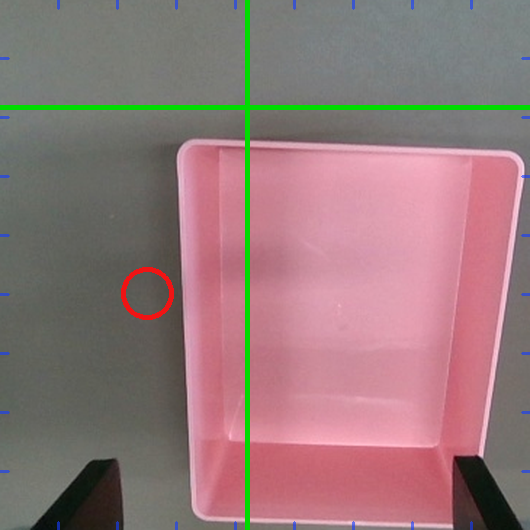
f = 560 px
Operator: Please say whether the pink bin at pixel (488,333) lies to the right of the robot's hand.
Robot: Yep.
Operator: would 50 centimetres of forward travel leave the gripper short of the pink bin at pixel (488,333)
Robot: Nope.
